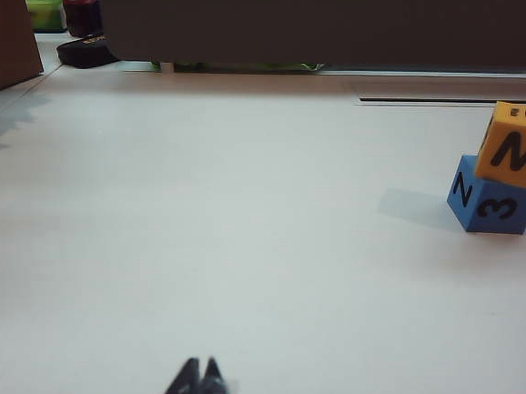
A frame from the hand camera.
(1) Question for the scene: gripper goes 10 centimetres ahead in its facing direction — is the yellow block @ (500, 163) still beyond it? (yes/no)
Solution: Yes.
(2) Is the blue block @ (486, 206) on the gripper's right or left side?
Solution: Right.
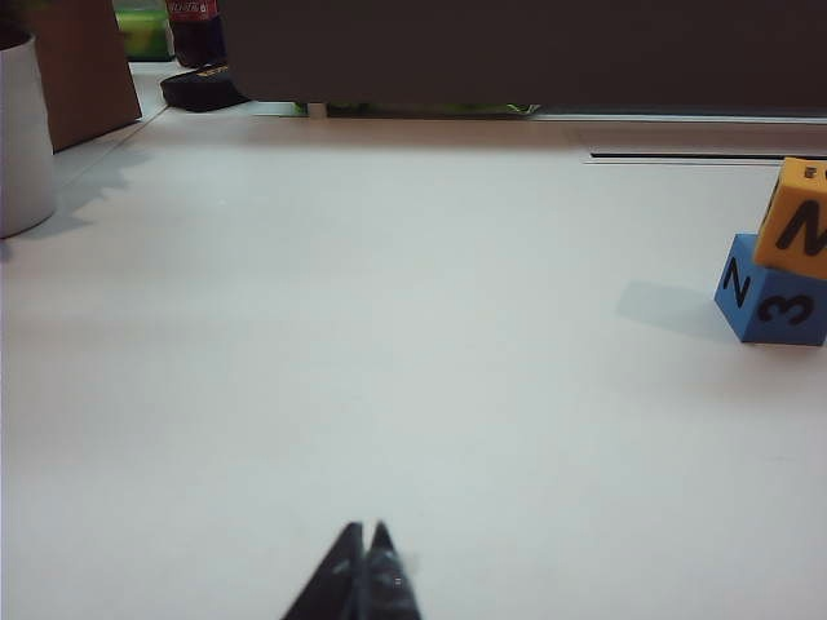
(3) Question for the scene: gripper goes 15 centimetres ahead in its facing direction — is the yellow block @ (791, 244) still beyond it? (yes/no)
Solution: Yes.
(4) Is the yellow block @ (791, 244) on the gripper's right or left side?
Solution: Right.
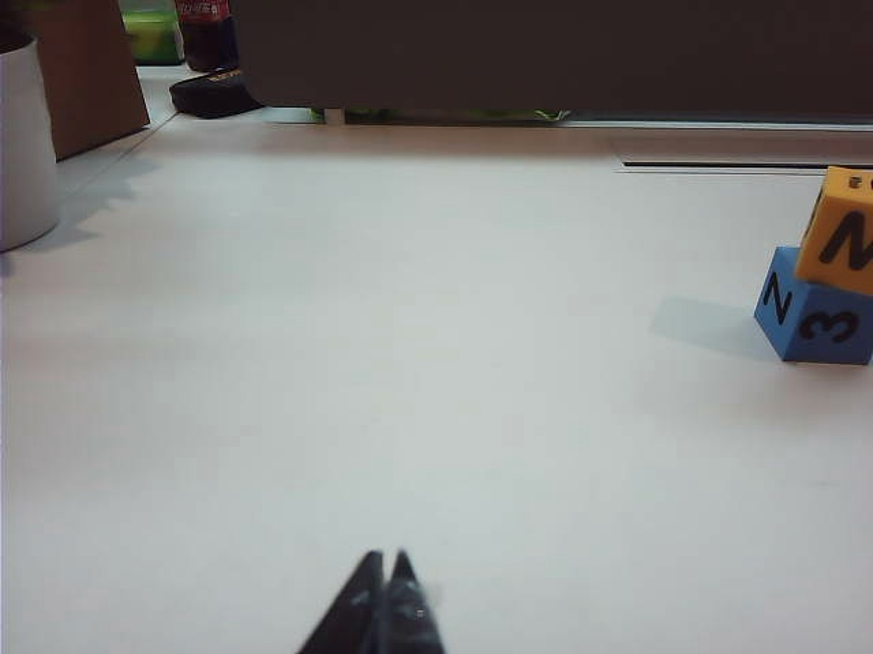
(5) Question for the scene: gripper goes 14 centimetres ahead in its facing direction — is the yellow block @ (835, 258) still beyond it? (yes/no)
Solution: Yes.
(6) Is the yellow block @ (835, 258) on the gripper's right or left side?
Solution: Right.
